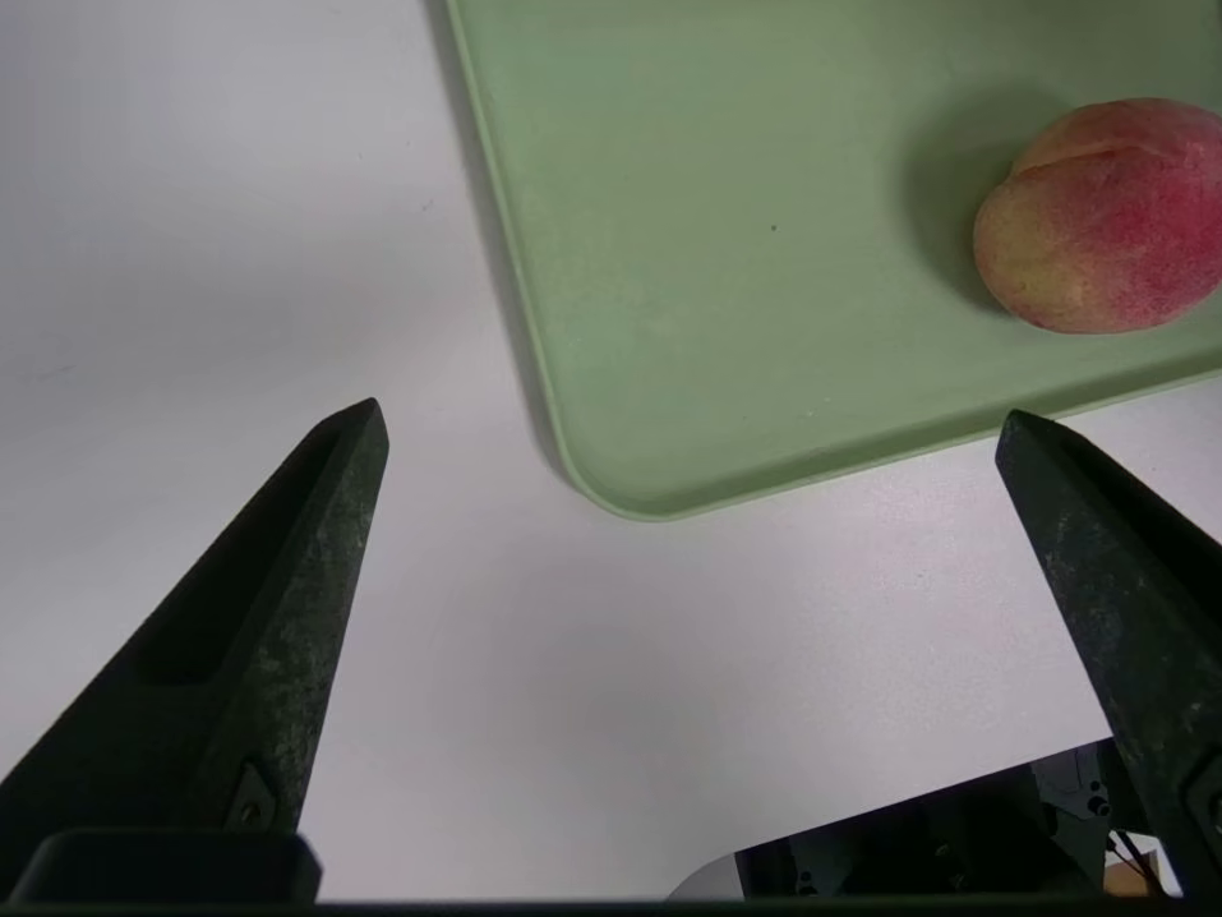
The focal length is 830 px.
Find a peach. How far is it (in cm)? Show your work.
Location: (1114, 225)
Edge pixels: (1116, 102), (1116, 331)
Size in pixels = 331 - 102 = 229 px
True size ≈ 6.6 cm
Distance = focal length * true size / size in pixels = 830 * 6.6 / 229 = 23.9 cm
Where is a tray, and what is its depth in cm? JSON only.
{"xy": [750, 146], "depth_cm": 27.4}
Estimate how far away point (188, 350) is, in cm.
26.4
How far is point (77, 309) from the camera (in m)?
0.26
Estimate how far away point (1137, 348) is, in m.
0.30
